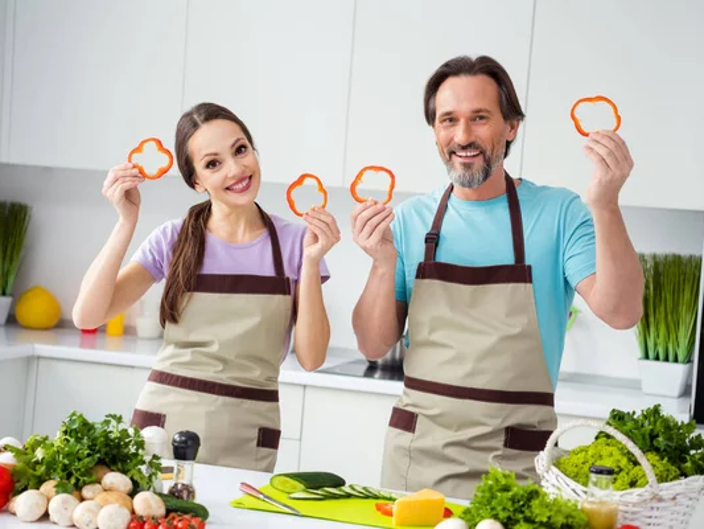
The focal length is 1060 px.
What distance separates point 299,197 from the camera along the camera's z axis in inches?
168

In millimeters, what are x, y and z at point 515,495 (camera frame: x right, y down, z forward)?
(241, 339, 1556)

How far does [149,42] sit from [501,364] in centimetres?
226

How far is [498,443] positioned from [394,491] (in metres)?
0.35

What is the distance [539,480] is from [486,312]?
382 millimetres

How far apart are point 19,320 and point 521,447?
8.89 ft

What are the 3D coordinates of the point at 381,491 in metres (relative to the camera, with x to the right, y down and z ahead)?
(0.06, 0.43, 2.02)

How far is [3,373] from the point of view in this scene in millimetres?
3743

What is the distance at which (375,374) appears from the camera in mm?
3684

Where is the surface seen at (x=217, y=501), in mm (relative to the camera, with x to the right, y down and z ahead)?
(-243, 427, 1906)

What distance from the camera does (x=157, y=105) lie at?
157 inches

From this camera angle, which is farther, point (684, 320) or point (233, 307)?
point (684, 320)

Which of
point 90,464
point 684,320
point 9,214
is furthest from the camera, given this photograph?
point 9,214

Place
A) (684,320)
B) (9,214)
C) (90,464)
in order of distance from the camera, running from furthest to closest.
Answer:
(9,214) → (684,320) → (90,464)

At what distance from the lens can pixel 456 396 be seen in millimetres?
2326

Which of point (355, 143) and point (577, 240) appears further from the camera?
point (355, 143)

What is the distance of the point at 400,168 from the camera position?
3.76 metres

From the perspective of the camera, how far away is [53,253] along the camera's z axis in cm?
455

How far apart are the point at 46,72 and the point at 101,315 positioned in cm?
195

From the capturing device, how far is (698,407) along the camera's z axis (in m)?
3.37

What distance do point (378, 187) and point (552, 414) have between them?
154 centimetres

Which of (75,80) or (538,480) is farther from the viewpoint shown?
(75,80)

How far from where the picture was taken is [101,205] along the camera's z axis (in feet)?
14.8
